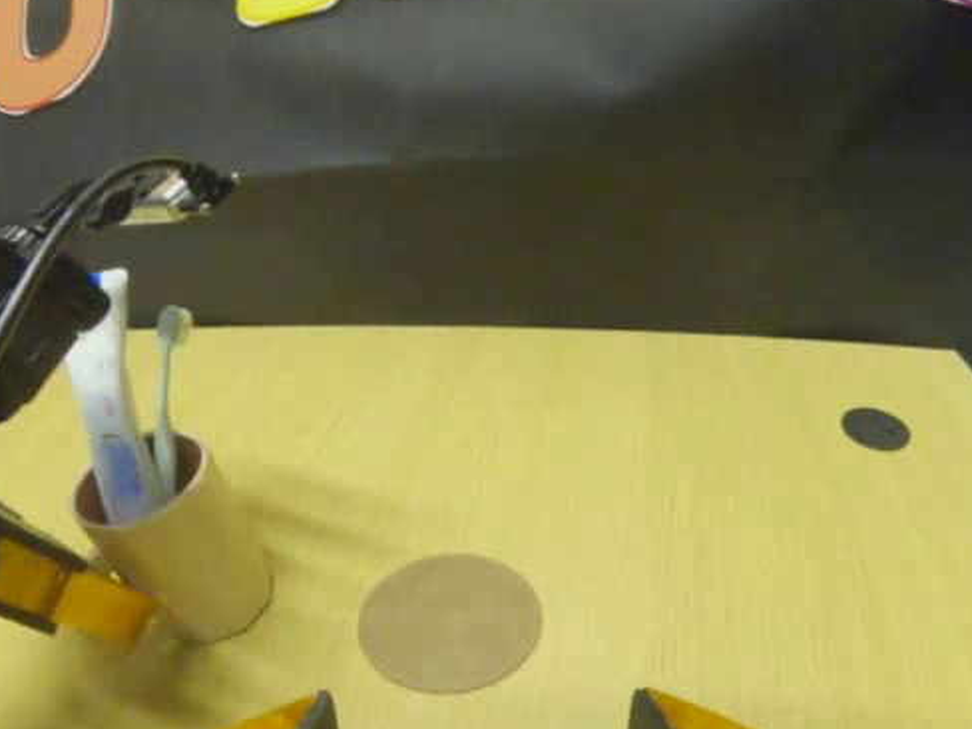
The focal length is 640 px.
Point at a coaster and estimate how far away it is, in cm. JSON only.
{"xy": [455, 602], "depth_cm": 32.8}
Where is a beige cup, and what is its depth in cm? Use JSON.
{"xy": [190, 552], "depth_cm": 27.4}
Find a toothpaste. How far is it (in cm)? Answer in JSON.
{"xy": [128, 483], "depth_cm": 25.7}
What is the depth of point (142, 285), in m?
0.60
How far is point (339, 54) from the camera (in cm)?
41.8
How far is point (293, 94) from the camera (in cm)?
44.5
